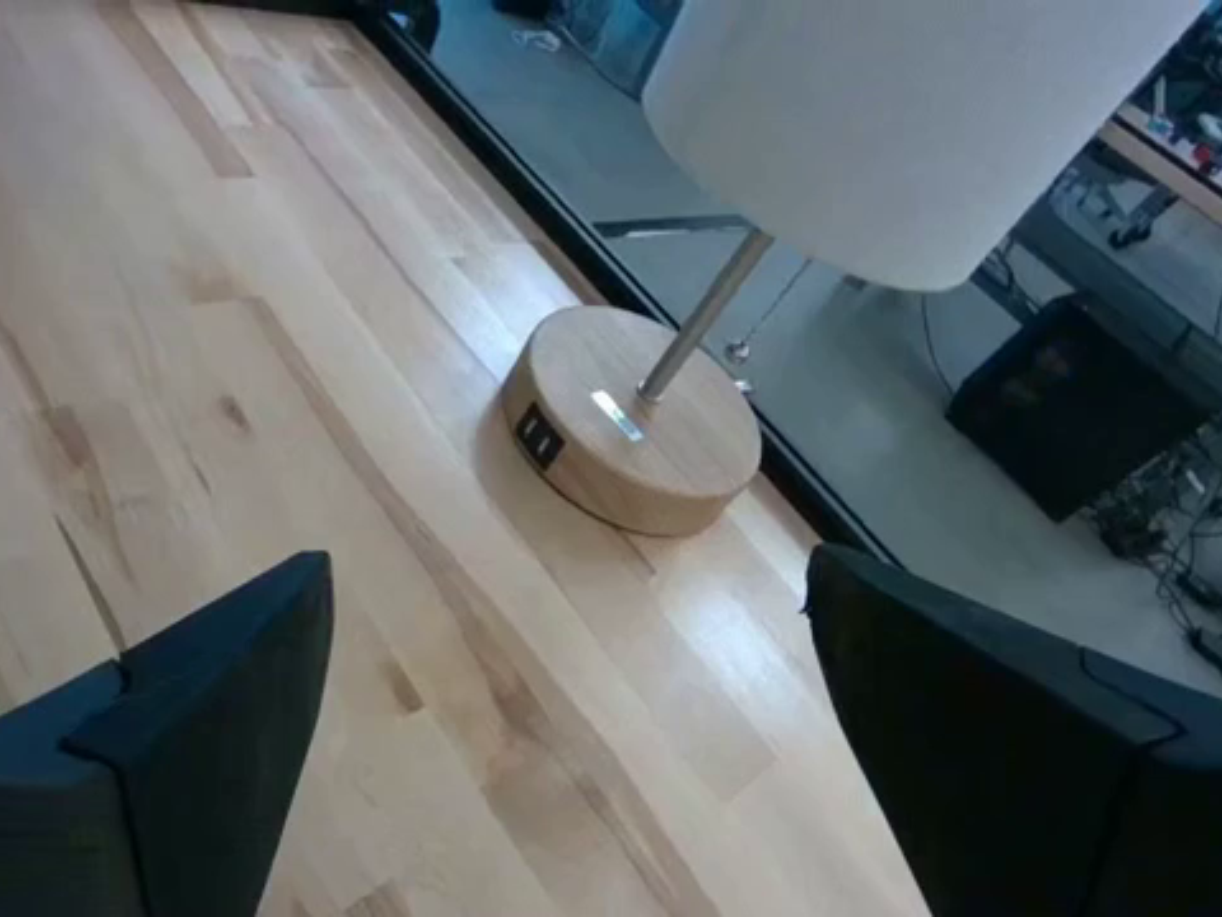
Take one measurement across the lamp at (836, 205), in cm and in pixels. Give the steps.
Real size ≈ 13.4 cm
Edge pixels: (663, 53), (932, 290)
Apparent size = √((932 - 663)² + (290 - 53)²) = 359 px
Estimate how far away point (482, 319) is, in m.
0.484
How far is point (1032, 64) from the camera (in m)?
0.250
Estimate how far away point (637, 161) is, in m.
2.963
